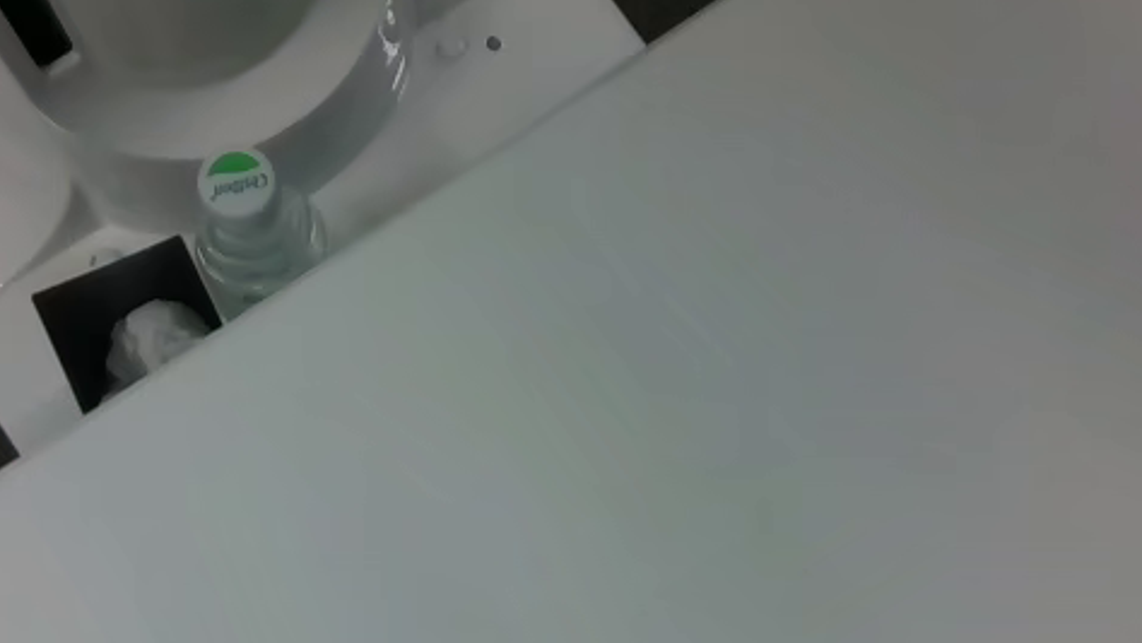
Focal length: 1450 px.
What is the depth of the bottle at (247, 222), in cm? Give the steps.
Real span ~ 5.1 cm
Edges: (196, 254), (299, 192)
Span in pixels = sqrt((299 - 196)**2 + (254 - 192)**2) = 120 px
Depth = focal length * real span / span in pixels = 1450 * 5.1 / 120 = 61.6 cm
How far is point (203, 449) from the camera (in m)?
0.230
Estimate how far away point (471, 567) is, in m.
0.229
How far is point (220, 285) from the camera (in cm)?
61.0
